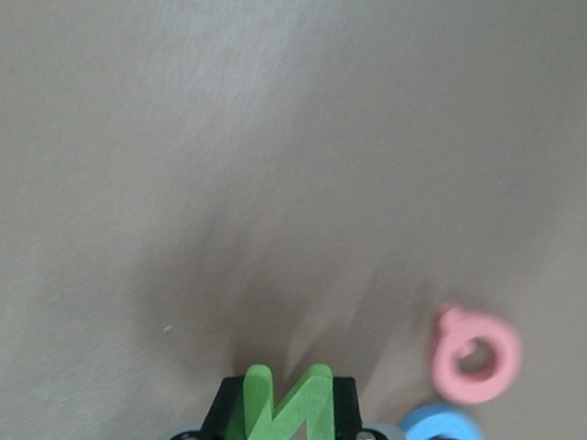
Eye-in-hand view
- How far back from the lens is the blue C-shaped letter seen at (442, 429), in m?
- The distance between the lens and the blue C-shaped letter seen at (442, 429) is 0.168 metres.
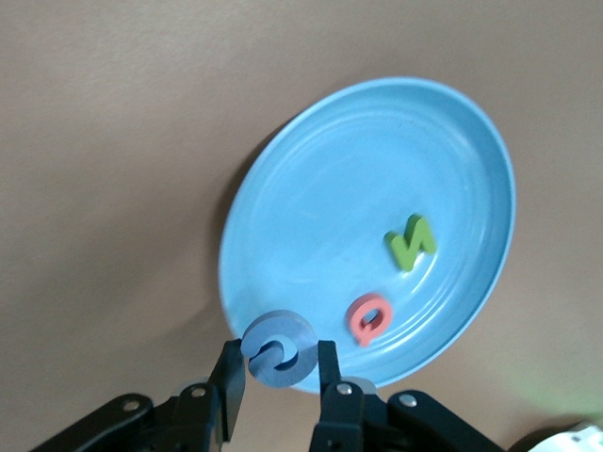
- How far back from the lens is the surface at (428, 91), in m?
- The distance between the lens and the surface at (428, 91) is 0.193 metres.
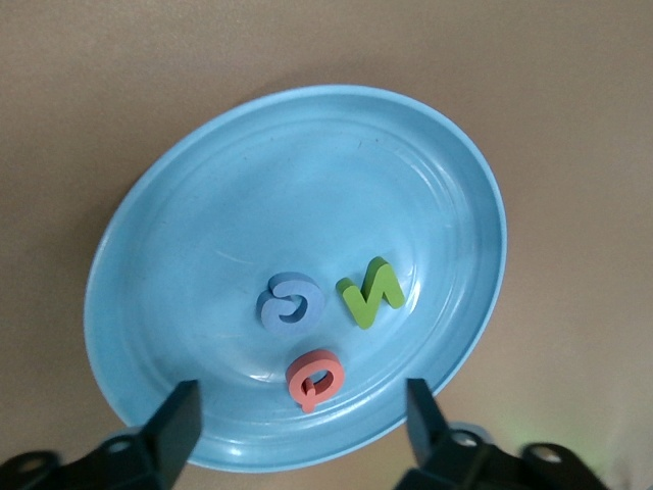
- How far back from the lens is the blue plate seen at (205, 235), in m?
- The distance between the lens and the blue plate seen at (205, 235) is 0.167 metres.
